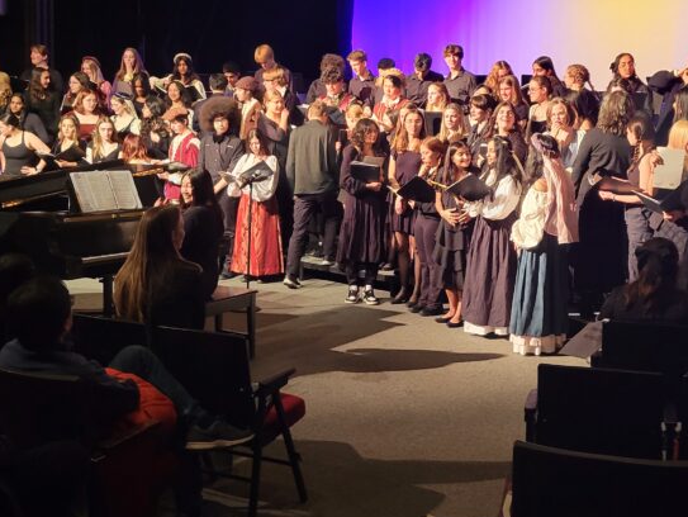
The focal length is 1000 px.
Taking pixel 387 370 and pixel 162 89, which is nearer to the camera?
pixel 387 370

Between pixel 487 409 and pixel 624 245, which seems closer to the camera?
pixel 487 409

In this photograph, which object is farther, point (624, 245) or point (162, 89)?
point (162, 89)

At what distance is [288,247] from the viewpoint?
32.1 ft

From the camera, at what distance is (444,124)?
26.4 feet

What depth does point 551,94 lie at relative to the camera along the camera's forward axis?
28.7 feet

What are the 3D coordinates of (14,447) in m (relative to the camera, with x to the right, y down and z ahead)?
(-1.09, 0.62, 3.38)

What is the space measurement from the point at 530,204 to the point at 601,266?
4.23 ft

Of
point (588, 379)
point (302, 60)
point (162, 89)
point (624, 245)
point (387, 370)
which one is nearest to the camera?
point (588, 379)

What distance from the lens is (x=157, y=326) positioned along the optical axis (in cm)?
435

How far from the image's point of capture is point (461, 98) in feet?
33.3

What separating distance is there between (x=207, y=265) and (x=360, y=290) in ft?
10.4

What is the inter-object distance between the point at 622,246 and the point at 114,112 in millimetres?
6150

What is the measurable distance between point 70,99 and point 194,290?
779 cm

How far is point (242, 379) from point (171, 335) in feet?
1.20

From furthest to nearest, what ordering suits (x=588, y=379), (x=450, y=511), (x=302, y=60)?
(x=302, y=60), (x=450, y=511), (x=588, y=379)

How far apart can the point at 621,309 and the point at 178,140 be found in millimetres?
6219

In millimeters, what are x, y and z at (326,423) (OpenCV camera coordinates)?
(-92, 884, 5388)

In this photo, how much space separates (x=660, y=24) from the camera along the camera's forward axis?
487 inches

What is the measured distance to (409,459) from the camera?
486cm

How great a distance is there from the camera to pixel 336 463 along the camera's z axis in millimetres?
4805

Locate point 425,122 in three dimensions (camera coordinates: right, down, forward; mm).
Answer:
(725, -1217, 8842)

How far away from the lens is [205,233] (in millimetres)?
5750
